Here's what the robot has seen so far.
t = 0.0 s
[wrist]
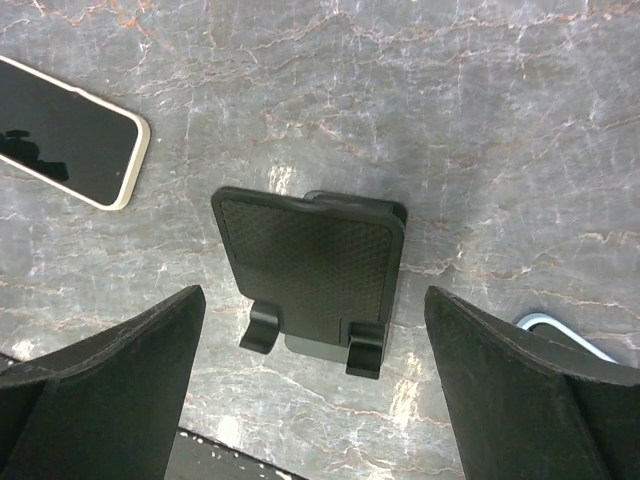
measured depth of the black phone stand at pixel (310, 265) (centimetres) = 14.7
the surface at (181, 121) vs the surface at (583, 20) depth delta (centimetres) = 6.3
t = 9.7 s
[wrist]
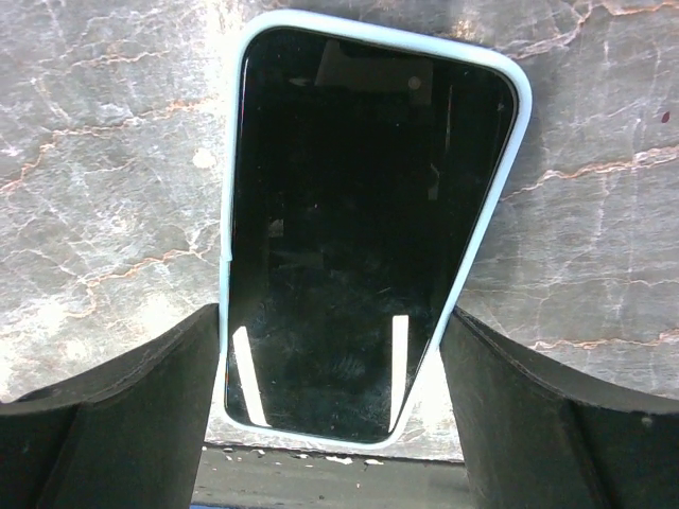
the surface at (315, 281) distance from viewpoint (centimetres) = 13.5
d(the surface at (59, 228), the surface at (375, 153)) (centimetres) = 11.9
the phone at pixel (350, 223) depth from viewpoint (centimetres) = 12.4
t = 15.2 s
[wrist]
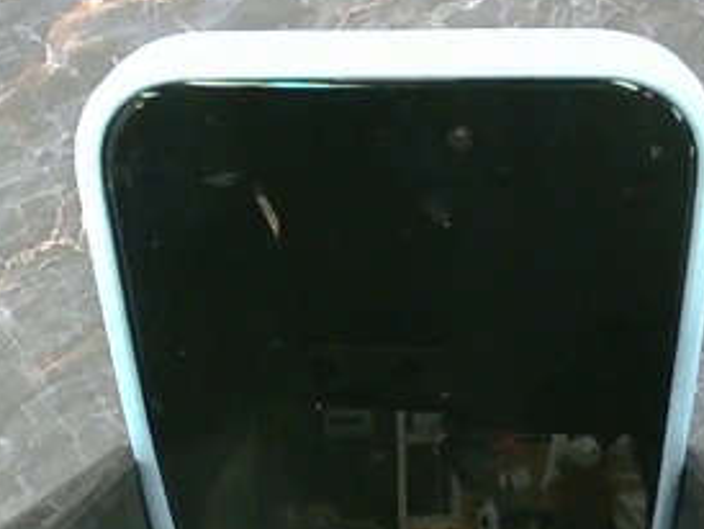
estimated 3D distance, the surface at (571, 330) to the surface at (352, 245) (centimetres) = 3.0
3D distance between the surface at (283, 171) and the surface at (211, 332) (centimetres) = 2.5
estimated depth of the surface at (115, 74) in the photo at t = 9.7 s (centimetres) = 11.9
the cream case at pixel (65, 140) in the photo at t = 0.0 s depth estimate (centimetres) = 29.7
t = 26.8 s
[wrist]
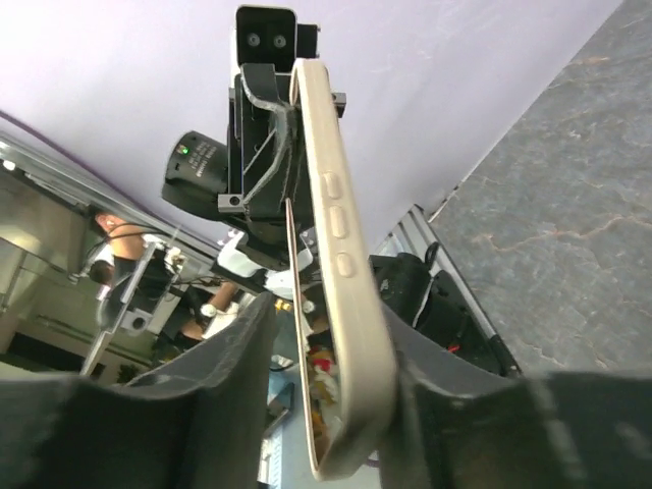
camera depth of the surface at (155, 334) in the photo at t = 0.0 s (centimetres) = 10.6
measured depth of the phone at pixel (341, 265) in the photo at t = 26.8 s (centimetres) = 9.4
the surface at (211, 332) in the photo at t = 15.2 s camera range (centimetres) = 13.3
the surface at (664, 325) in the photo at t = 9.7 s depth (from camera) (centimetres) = 14.3
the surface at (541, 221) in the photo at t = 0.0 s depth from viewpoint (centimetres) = 23.8
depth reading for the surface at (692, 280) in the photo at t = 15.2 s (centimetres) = 12.2
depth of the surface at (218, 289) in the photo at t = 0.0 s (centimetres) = 29.3
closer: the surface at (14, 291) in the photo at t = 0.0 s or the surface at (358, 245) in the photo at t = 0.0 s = surface at (358, 245) in the photo at t = 0.0 s
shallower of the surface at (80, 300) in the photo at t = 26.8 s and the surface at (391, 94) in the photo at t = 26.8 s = surface at (391, 94) in the photo at t = 26.8 s
